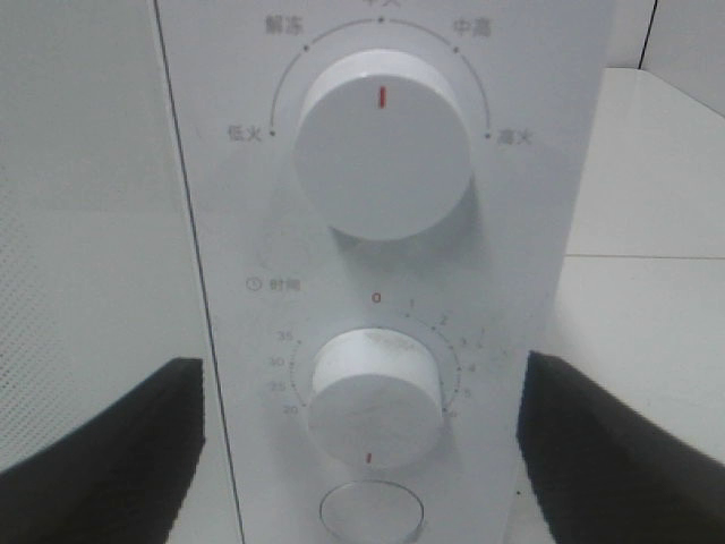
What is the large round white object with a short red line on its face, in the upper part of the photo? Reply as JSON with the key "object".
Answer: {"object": "knob"}
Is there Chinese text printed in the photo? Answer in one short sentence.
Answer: Yes, there is Chinese text printed on the panel.
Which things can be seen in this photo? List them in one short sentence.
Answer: The photo shows a pale control panel with two round knobs, a round button below them, printed markings, and two dark gripper fingers.
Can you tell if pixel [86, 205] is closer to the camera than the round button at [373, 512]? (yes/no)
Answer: yes
